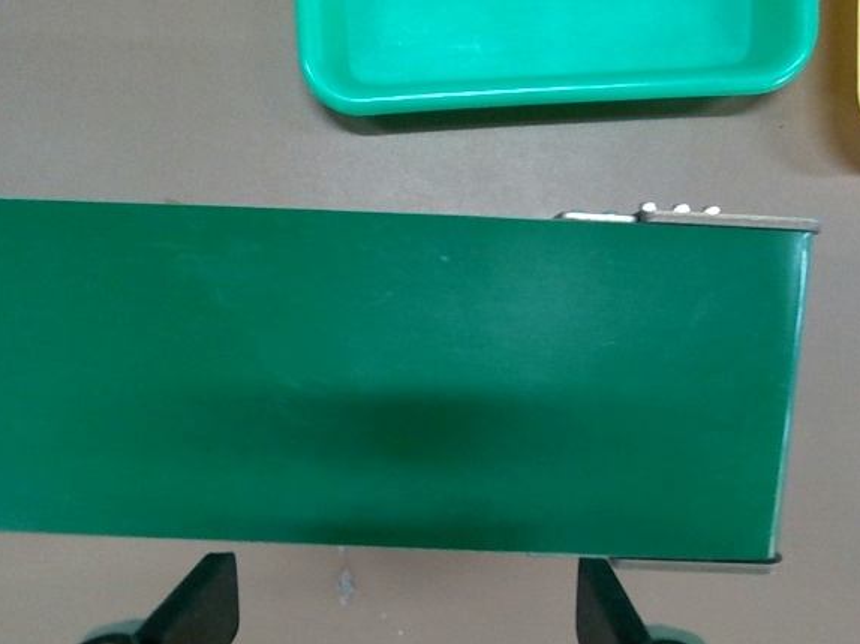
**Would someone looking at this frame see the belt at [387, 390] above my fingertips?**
Yes

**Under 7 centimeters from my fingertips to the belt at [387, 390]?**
No

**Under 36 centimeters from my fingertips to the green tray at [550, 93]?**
Yes

